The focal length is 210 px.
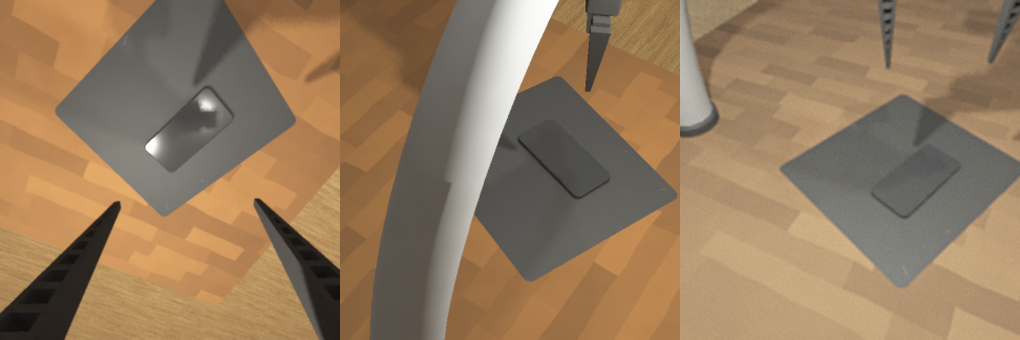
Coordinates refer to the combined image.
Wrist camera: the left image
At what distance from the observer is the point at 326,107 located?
12.19 inches

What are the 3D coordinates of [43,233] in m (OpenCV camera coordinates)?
(-0.255, 0.128, 0.438)

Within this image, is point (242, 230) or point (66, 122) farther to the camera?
point (242, 230)

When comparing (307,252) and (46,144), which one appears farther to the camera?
(46,144)

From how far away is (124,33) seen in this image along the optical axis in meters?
0.29

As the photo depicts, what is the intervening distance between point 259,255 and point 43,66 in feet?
1.69

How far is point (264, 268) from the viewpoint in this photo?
60.84 inches

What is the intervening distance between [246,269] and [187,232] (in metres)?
0.17

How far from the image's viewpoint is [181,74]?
307 mm

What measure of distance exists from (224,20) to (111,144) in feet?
0.81

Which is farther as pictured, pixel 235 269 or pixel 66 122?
pixel 235 269

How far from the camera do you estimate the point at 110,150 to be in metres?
0.36

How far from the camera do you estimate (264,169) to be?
35.5 centimetres

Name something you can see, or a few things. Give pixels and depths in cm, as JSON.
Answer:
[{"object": "phone", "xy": [189, 130], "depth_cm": 33.0}]

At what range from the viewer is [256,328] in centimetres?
181.8

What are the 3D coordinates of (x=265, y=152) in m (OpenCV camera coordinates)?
(0.164, -0.030, 0.344)

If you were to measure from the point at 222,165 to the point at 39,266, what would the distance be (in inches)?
72.82

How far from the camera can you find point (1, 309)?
1872mm
